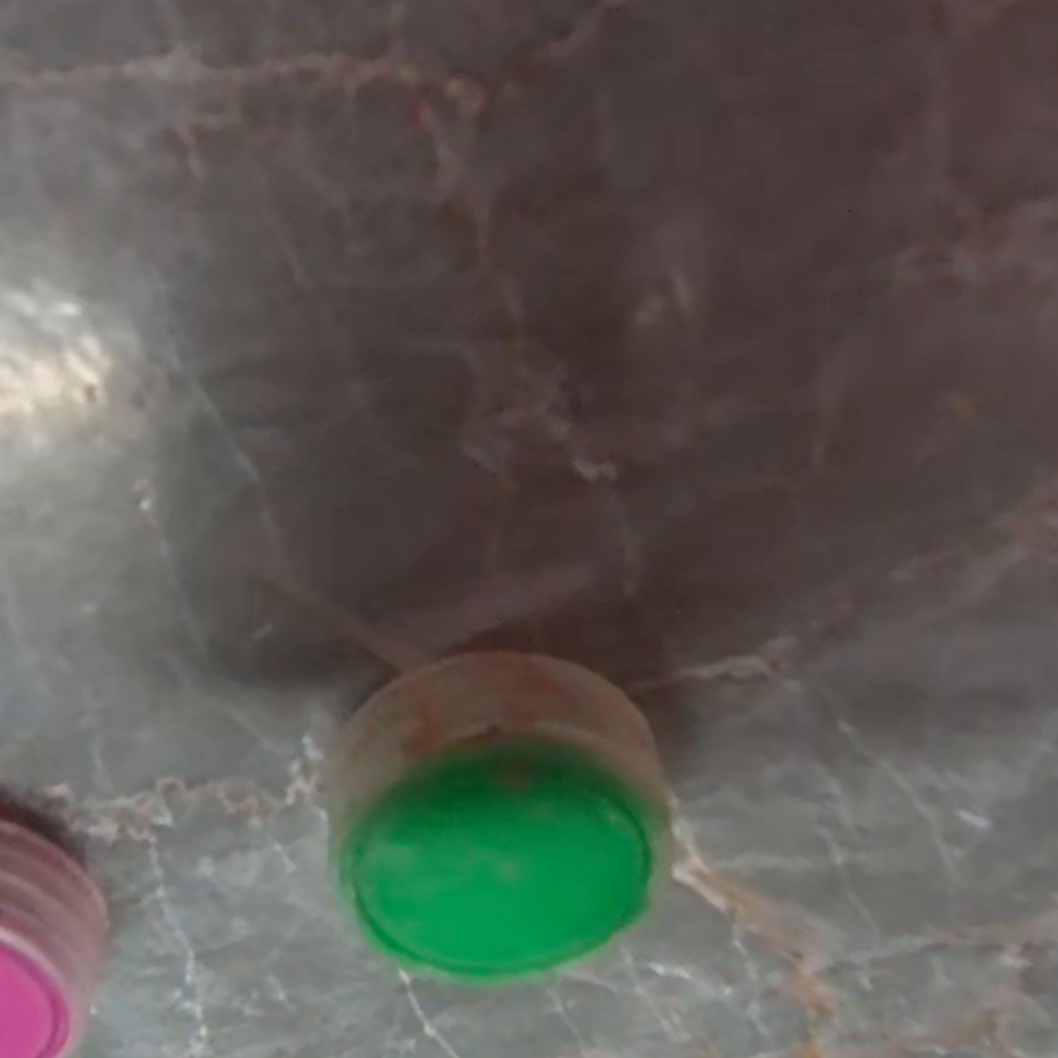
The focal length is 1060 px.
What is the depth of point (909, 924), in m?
0.125
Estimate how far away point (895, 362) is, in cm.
8.5
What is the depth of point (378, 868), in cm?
10.0
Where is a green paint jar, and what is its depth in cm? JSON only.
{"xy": [499, 806], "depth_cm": 9.5}
